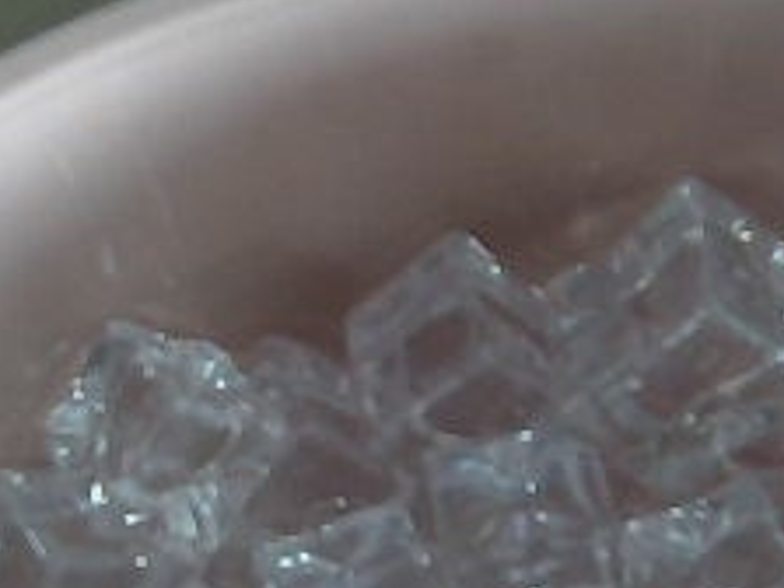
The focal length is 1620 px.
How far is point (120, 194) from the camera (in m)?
0.161
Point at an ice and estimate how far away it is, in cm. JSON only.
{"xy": [456, 341], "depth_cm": 18.0}
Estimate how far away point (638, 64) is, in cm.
14.8
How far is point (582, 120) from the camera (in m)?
0.161
